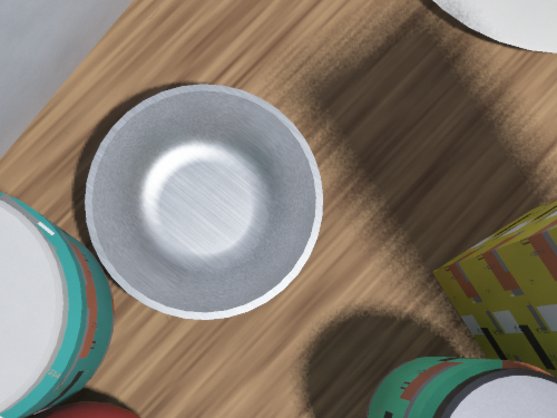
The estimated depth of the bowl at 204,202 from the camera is 44.0 centimeters.
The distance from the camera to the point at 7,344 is 30.9 centimeters.
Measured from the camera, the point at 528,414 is 30.3 centimeters away.
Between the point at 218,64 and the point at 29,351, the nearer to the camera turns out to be the point at 29,351.
